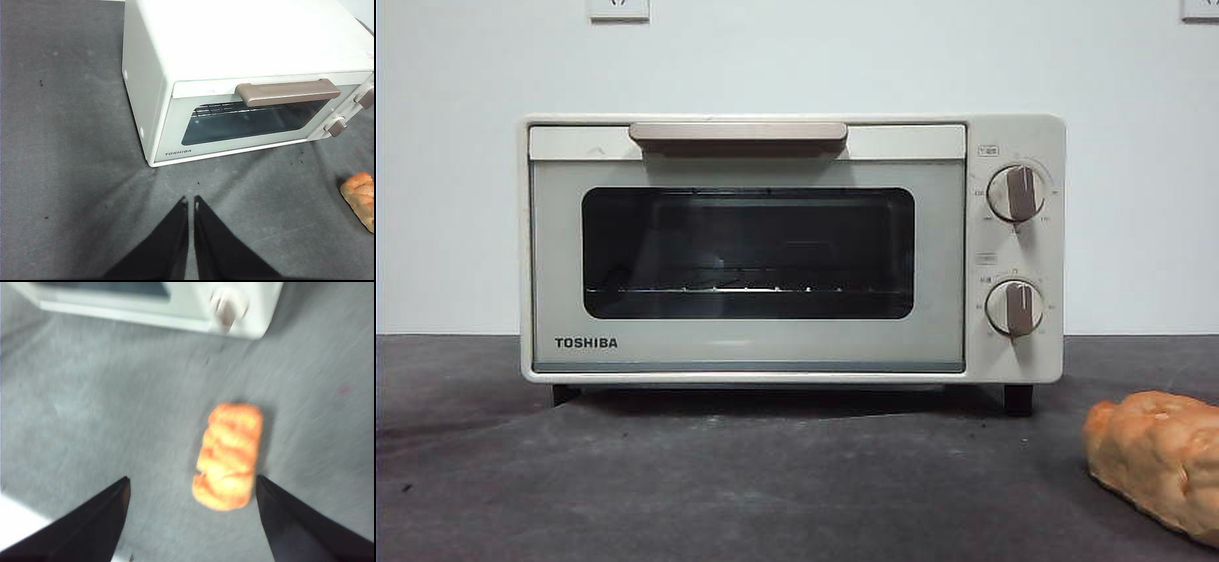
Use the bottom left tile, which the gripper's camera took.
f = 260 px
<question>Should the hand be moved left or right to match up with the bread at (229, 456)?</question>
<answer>right</answer>
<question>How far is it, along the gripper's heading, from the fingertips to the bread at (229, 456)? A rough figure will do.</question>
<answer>4 inches</answer>
